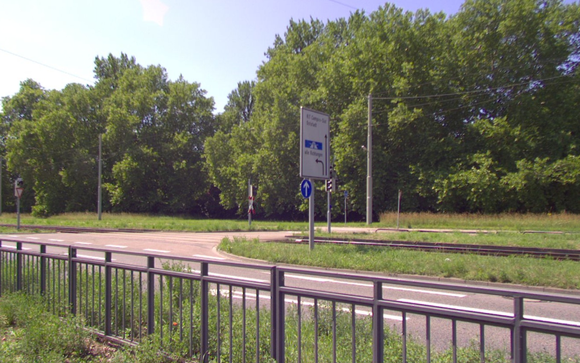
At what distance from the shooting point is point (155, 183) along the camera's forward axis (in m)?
66.1

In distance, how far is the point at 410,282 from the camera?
34.3 feet

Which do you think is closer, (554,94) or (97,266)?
(97,266)

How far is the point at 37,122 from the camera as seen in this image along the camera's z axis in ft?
227

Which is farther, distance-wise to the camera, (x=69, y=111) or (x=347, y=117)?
(x=69, y=111)

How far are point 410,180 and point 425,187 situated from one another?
170cm

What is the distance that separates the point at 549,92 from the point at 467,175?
1281cm

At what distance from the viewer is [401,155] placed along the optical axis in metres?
44.8

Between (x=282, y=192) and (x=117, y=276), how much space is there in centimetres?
3824

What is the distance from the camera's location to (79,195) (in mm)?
64745

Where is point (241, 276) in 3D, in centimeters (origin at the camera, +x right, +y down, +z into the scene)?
(-118, 223, 1056)

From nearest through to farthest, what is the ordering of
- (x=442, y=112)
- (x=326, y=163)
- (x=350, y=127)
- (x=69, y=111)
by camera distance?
(x=326, y=163) → (x=350, y=127) → (x=442, y=112) → (x=69, y=111)

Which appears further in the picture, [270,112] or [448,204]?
[270,112]

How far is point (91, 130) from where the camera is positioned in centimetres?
6803

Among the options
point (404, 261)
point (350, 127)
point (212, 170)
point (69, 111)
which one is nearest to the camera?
point (404, 261)

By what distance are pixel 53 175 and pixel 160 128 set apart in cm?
1751

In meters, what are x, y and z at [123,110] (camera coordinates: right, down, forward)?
(-26.87, -11.11, 69.70)

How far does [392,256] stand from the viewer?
39.9 ft

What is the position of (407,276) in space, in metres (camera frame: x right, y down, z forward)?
(2.78, 2.22, 10.85)

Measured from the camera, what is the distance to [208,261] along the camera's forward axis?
14.0 metres

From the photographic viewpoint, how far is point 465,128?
4515cm

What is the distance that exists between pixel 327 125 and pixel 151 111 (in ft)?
194

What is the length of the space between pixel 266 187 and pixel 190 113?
25620mm
